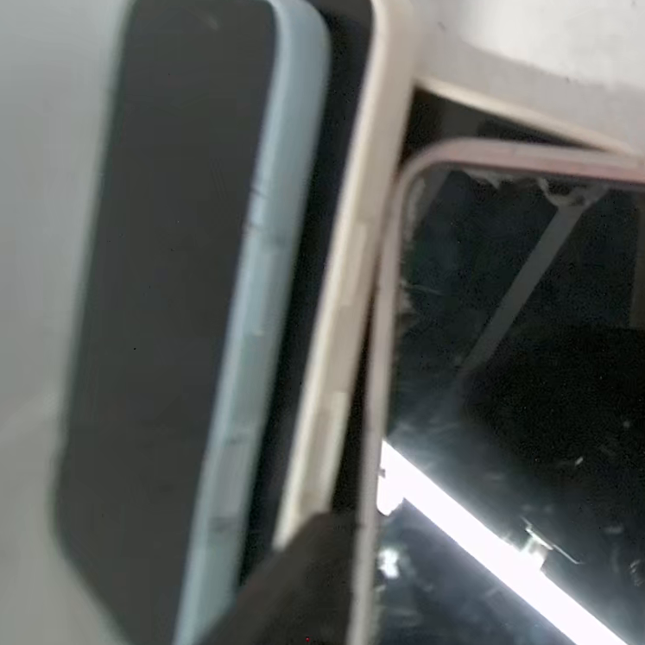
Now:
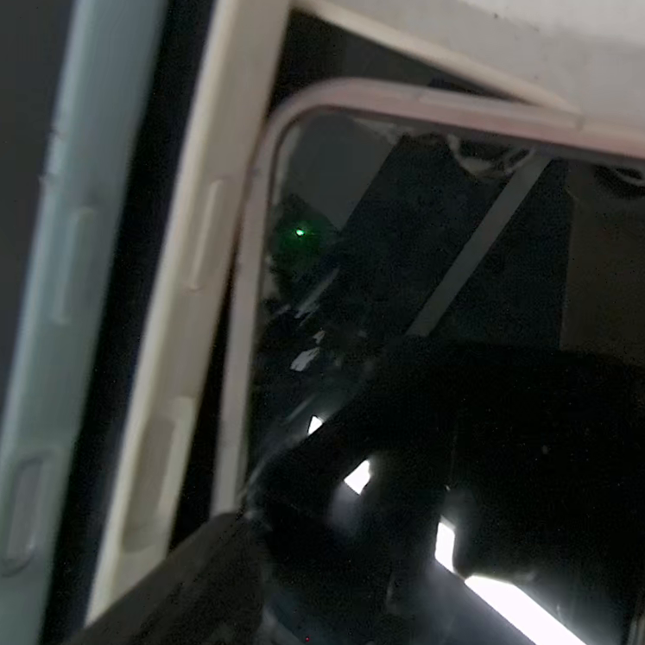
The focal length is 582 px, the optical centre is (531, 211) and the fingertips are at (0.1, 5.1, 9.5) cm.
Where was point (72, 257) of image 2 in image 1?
[267, 284]
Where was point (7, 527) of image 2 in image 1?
[218, 492]
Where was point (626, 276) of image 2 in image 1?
out of view
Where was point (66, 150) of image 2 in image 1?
[265, 205]
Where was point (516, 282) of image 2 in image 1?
[590, 281]
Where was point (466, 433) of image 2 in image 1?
[557, 406]
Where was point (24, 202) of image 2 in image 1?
[230, 245]
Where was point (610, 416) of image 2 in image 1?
out of view
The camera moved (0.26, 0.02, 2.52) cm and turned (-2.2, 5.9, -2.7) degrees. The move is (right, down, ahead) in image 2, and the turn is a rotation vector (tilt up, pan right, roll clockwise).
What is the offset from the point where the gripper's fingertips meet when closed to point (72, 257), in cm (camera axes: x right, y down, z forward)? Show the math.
Match in image 1: (267, 284)
Lens distortion: small
Corrected for the turn = (267, 284) rotated by (2.2, -5.9, 2.7) degrees = (189, 250)
Shift in x = 189 - 72 = 117 px
Pixels from centre = 189 - 531 = -342 px
Depth = (focal length × move right - pixels from centre × move ahead) / shift = (582 × 0.26 - (-342) × 2.52) / 117 = (151.32 - (-861.84)) / 117 = 1013.16 / 117 = 8.7 cm
Right of the camera = (x - centre x) × depth / focal length = (72 - 531) × 8.7 / 582 = -6.9 cm
Down from the camera = (y - centre y) × depth / focal length = (257 - 211) × 8.7 / 582 = 0.7 cm
Offset = (right, down, depth) - fingertips = (-6.9, 0.7, 8.7) - (0.1, 5.1, 9.5) = (-7.0, -4.4, -0.8) cm
Between the fingers? no
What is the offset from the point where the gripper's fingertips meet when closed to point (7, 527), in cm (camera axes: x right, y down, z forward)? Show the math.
Match in image 1: (218, 492)
Lens distortion: small
Corrected for the turn = (218, 492) rotated by (2.2, -5.9, 2.7) degrees = (129, 465)
Shift in x = 129 - 7 = 122 px
Pixels from centre = 129 - 531 = -402 px
Depth = (focal length × move right - pixels from centre × move ahead) / shift = (582 × 0.26 - (-402) × 2.52) / 122 = (151.32 - (-1013.04)) / 122 = 1164.36 / 122 = 9.5 cm
Right of the camera ≈ -8.6 cm
Down from the camera ≈ 4.8 cm
Offset = (right, down, depth) - fingertips = (-8.6, 4.8, 9.5) - (0.1, 5.1, 9.5) = (-8.7, -0.3, 0.0) cm
Between the fingers? no
